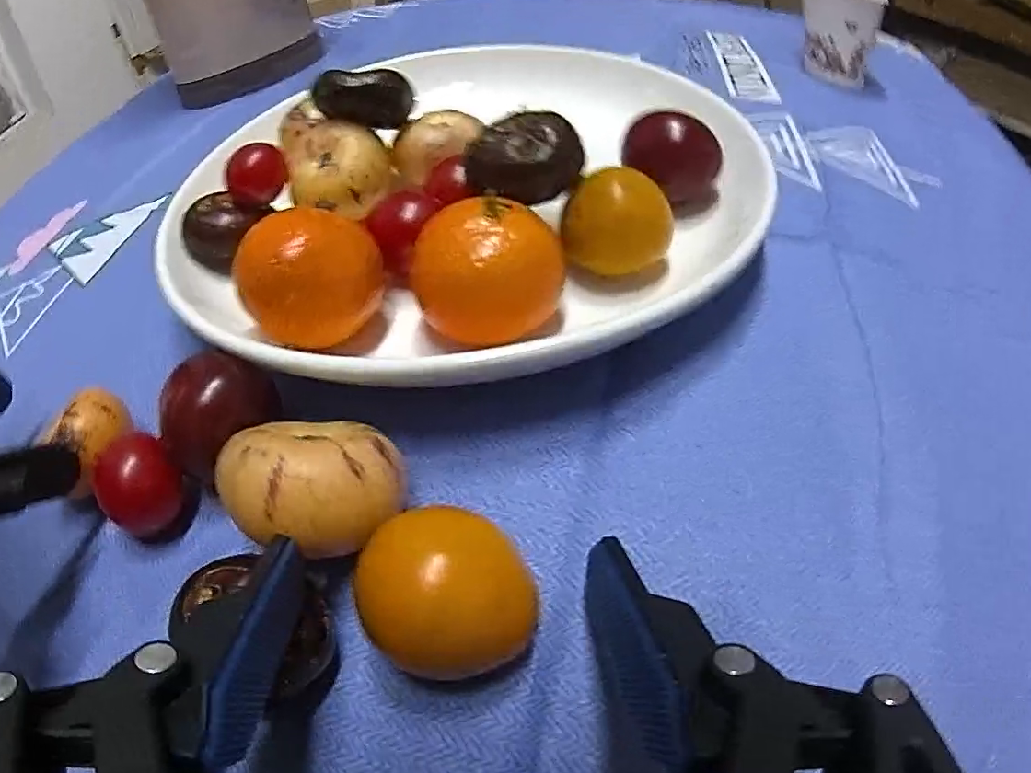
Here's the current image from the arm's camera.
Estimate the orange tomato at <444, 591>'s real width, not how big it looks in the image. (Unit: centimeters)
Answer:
3.6
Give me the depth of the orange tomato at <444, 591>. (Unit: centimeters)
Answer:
10.4
